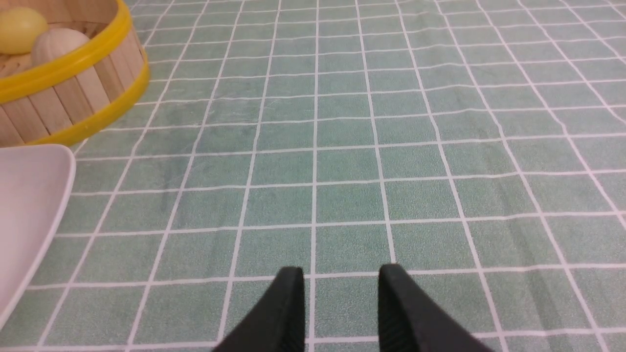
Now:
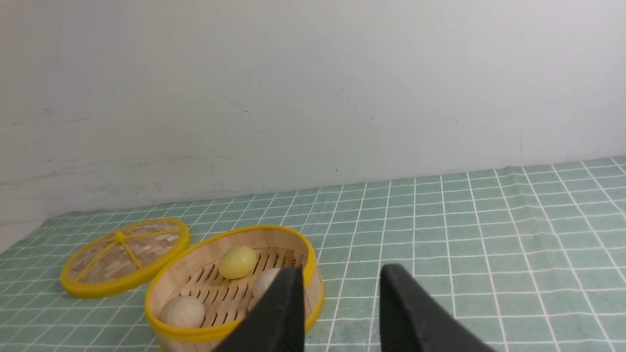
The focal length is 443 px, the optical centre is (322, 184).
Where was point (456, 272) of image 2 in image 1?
[322, 51]
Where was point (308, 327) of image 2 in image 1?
[118, 111]
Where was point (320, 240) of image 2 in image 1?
[154, 20]
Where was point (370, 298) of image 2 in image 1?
[213, 81]
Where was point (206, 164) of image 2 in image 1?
out of view
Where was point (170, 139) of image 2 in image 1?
out of view
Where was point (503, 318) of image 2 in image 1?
[371, 92]
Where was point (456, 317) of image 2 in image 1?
[316, 94]
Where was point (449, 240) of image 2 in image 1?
[318, 20]
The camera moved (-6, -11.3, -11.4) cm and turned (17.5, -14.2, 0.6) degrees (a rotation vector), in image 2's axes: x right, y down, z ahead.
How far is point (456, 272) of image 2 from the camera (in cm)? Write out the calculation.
Same point in image 1: (322, 51)
Lens distortion: small
Without the rotation = (322, 51) rotated by (-17.5, 14.2, -0.6) degrees = (432, 188)
Parallax in y = 188 − 272 = -84 px
Pixels from centre = 188 − 184 = 4 px
Depth = (focal length × move down − pixels from centre × move ahead) ÷ parallax = (443 × (-11.3) − 4 × (-11.4)) ÷ (-84) = (-5005.9 − (-45.6)) ÷ (-84) = -4960.3 ÷ (-84) = 59.1 cm
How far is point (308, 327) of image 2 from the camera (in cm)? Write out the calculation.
Same point in image 1: (118, 111)
Lens distortion: small
Without the rotation = (118, 111) rotated by (-17.5, 14.2, -0.6) degrees = (241, 250)
Parallax in y = 250 − 327 = -77 px
Pixels from centre = 250 − 184 = 66 px
Depth = (focal length × move down − pixels from centre × move ahead) ÷ parallax = (443 × (-11.3) − 66 × (-11.4)) ÷ (-77) = (-5005.9 − (-752.4)) ÷ (-77) = -4253.5 ÷ (-77) = 55.2 cm
